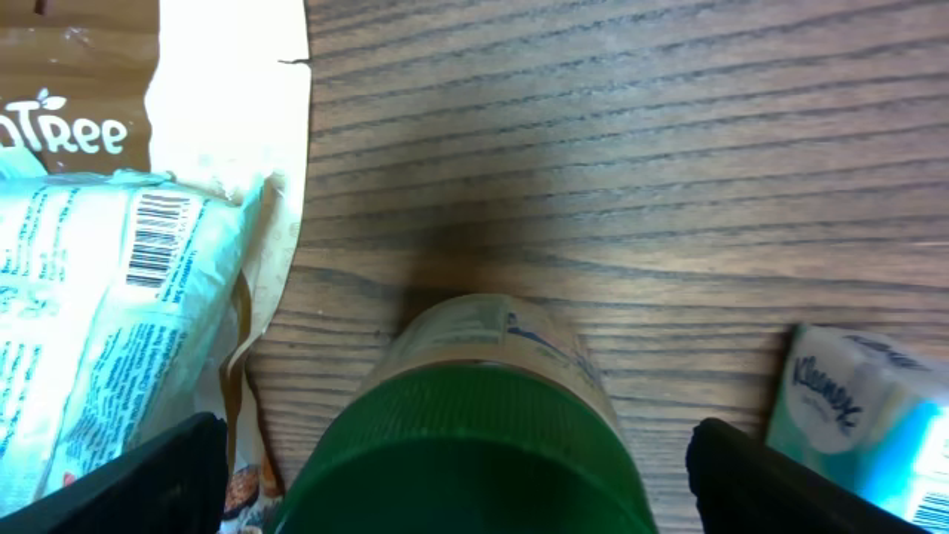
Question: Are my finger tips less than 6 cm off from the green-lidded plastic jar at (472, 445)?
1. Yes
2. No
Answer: 1

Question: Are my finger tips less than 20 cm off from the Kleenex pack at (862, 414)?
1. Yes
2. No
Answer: 1

